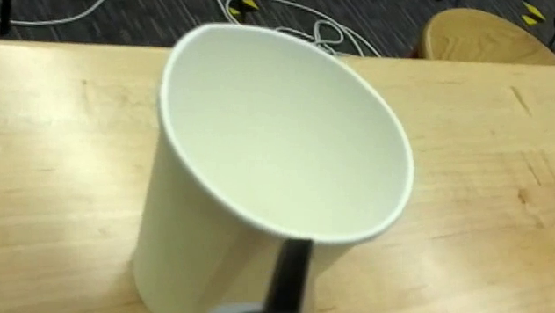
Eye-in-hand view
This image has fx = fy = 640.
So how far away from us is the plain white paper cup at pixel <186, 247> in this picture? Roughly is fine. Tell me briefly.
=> The plain white paper cup at pixel <186, 247> sits about 194 mm away.
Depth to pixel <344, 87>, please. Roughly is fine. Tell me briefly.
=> 219 mm, roughly.
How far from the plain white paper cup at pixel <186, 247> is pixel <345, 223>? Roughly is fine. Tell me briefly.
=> Best guess: 48 mm.
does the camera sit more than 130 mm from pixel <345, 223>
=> Yes
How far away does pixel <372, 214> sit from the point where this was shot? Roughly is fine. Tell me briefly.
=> It's 193 mm away.
